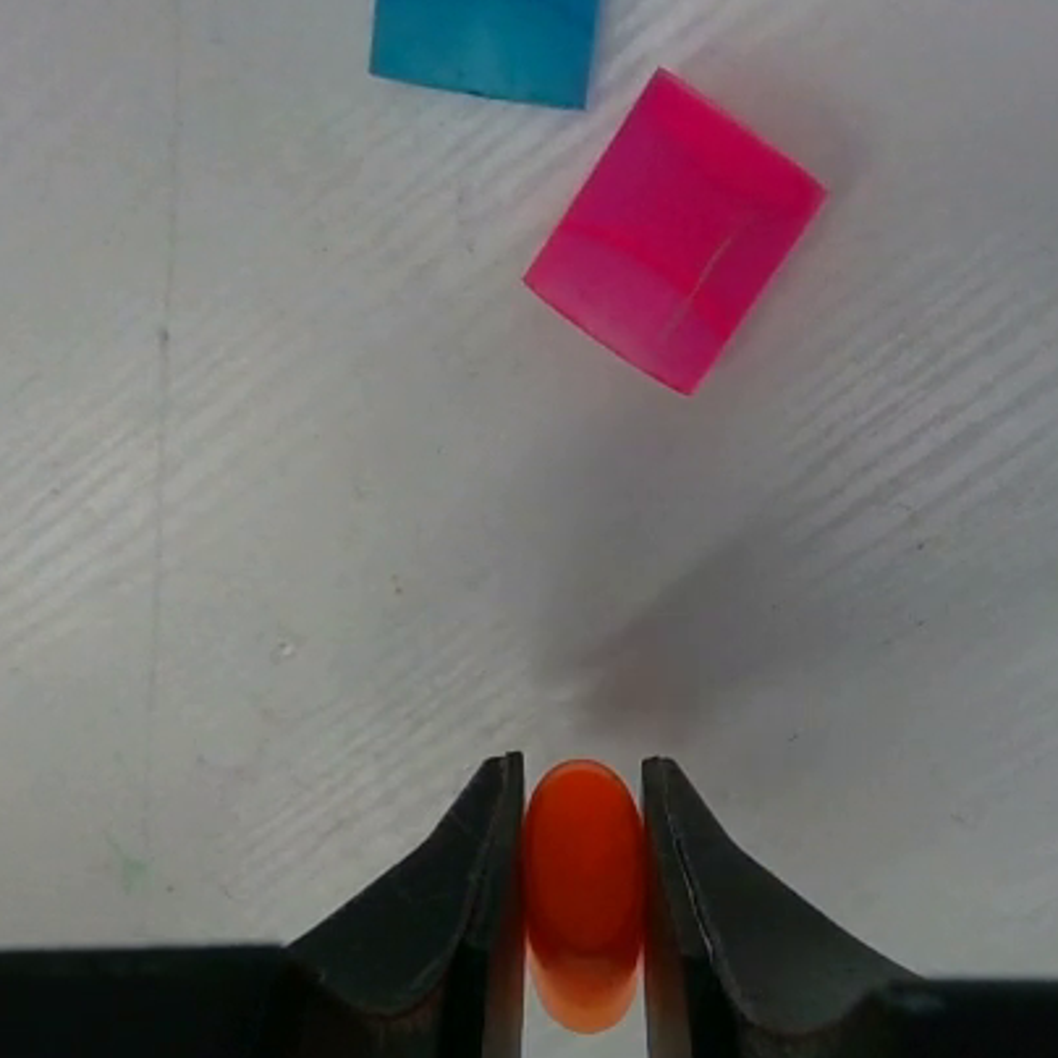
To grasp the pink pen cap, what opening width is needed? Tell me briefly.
Maybe 2.5cm.
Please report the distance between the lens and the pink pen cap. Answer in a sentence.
It's 12.6cm away.
